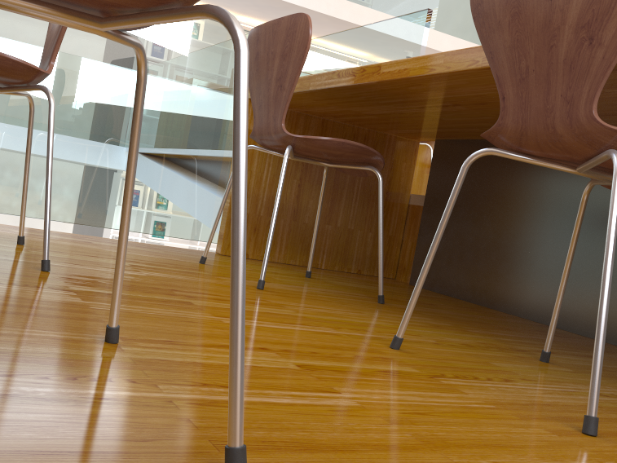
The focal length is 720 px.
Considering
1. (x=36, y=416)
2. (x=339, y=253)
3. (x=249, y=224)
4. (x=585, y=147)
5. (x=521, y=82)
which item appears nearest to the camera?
(x=36, y=416)

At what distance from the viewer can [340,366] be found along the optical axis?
3.40 ft

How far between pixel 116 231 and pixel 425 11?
20.4 feet

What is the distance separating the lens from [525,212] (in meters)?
2.31

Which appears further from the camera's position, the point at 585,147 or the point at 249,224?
the point at 249,224

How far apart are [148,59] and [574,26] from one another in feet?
5.34

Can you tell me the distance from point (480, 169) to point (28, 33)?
5.04 feet

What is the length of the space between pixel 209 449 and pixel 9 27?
74.4 inches

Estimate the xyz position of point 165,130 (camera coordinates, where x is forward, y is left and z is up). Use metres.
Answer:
(2.42, 0.48, 0.34)

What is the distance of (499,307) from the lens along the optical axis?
2.35 metres

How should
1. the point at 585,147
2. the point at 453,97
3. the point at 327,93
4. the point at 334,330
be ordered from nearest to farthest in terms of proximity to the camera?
the point at 585,147 → the point at 334,330 → the point at 453,97 → the point at 327,93

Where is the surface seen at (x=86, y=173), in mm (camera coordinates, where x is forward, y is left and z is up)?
(2294, 714, 188)

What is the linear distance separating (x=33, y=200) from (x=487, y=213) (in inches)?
58.2

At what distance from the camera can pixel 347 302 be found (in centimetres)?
183

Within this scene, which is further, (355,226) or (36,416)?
(355,226)

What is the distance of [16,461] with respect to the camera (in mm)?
504

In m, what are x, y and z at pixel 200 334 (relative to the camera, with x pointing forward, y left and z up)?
(1.07, 0.16, -0.15)

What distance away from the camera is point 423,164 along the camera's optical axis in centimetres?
499

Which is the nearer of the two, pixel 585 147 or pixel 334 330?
pixel 585 147

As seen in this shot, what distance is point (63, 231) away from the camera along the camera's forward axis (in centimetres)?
1191

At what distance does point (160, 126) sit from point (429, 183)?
3.36 feet

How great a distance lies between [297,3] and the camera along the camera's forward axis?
25.0 feet

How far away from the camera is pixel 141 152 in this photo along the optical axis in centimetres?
238
